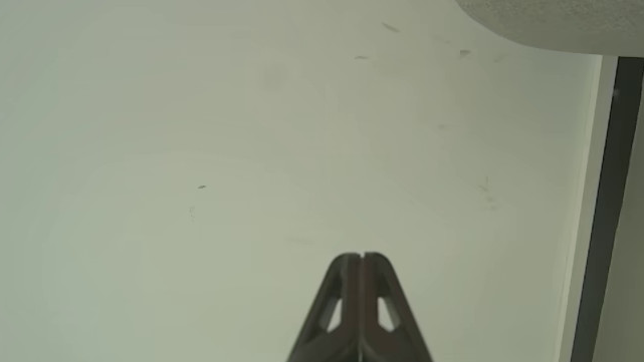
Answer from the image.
A straight line from the surface at (494, 198) to the surface at (429, 84) would be 177 mm long.
In camera coordinates, the surface at (494, 198) has a depth of 647 mm.
The image puts the surface at (33, 207) at a depth of 648 mm.
The distance of the surface at (214, 252) from the surface at (91, 255) is about 157 mm.
In this image, the depth of the surface at (164, 135) is roughly 625 mm.
